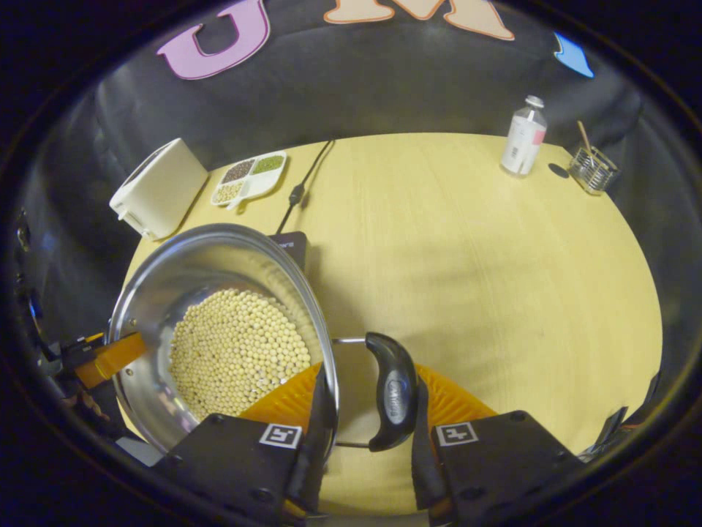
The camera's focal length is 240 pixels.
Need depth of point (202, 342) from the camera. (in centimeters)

That's 19.8 centimeters.

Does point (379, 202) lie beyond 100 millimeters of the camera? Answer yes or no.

Yes.

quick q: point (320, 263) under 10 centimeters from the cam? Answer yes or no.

No.

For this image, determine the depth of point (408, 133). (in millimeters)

406 millimeters.

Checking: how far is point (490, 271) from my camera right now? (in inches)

Approximately 8.7 inches.

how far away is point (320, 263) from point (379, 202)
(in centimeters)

Just about 11.8 centimeters.

